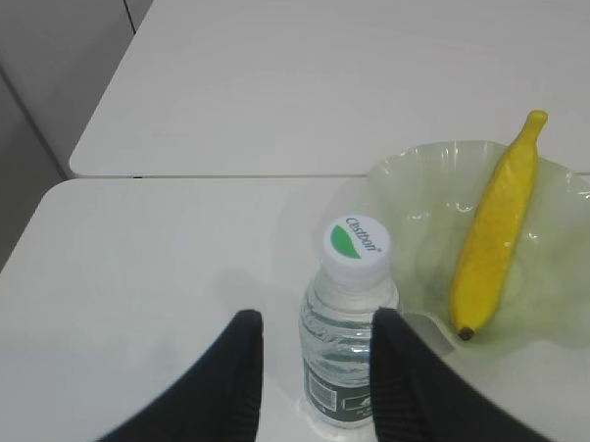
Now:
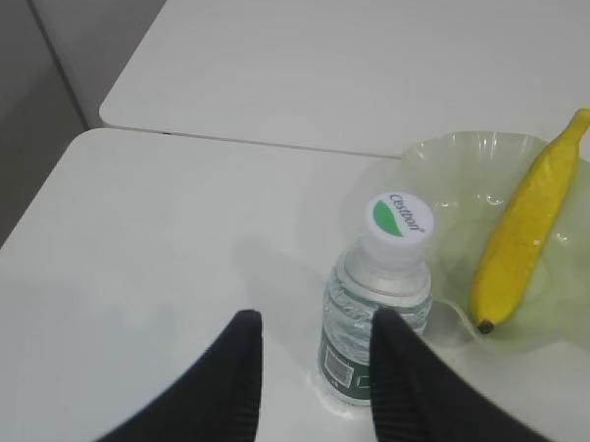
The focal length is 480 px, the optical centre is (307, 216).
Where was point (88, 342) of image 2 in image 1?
[74, 396]
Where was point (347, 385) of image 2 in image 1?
[334, 409]
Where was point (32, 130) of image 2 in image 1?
[10, 187]
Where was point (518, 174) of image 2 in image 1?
[483, 180]
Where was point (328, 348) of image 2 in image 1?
[310, 374]
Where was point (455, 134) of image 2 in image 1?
[417, 148]
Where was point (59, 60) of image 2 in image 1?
[30, 114]
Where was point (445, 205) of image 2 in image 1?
[417, 217]
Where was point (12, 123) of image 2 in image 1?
out of view
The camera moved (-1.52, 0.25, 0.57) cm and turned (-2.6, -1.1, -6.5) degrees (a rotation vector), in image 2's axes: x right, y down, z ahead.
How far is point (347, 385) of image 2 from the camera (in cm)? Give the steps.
Same point in image 1: (334, 409)
Lens distortion: small
Without the rotation = (334, 409) rotated by (2.6, 1.1, 6.5) degrees = (322, 387)
Shift in x = 322 − 347 = -25 px
Pixels from centre = 322 − 307 = 15 px
Depth = (focal length × move right − pixels from centre × move ahead) / shift = (480 × (-1.52) − 15 × 0.57) / (-25) = (-729.6 − 8.55) / (-25) = -738.15 / (-25) = 29.5 cm
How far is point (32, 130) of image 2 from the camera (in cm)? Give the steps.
Same point in image 1: (10, 187)
Lens distortion: small
Without the rotation = (10, 187) rotated by (2.6, 1.1, 6.5) degrees = (27, 133)
Shift in x = 27 − 32 = -5 px, too small to triangulate
Depth ≈ 116.2 cm
